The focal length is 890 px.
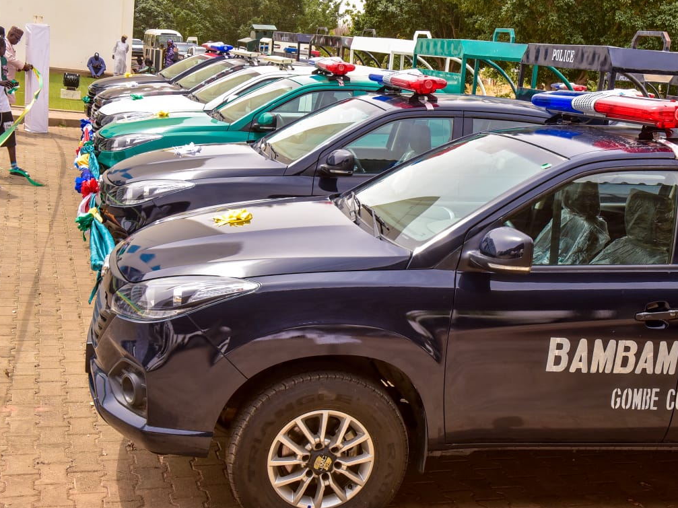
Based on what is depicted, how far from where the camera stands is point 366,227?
4.14 m

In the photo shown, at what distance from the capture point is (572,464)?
15.4 feet

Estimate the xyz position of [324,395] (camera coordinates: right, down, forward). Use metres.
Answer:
(-0.06, 0.56, 3.51)

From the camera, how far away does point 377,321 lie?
3.53 meters

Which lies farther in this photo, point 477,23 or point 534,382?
point 477,23

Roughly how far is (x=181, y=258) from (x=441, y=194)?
1.28 m

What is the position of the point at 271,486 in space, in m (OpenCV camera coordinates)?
(-0.27, 0.93, 3.56)

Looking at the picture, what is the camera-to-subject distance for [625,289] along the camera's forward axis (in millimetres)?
3745

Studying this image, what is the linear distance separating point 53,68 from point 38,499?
121 feet

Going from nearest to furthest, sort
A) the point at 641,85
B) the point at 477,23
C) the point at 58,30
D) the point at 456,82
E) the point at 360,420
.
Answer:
the point at 360,420
the point at 641,85
the point at 456,82
the point at 477,23
the point at 58,30

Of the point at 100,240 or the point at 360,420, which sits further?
the point at 100,240

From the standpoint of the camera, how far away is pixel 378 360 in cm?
362

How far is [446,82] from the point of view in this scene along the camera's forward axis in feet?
20.7

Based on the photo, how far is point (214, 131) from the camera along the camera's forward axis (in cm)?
879

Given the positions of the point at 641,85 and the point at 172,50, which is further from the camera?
the point at 172,50

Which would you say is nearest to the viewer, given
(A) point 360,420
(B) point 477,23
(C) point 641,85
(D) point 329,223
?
(A) point 360,420

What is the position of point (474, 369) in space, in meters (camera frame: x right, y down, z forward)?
(0.56, 0.48, 3.66)

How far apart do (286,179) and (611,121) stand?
2.28 m

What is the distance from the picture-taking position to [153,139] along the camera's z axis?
8854 millimetres

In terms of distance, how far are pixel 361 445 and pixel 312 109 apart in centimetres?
567

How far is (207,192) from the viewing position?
6.36m

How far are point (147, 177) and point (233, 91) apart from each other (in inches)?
164

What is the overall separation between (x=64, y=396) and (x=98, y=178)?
13.7ft
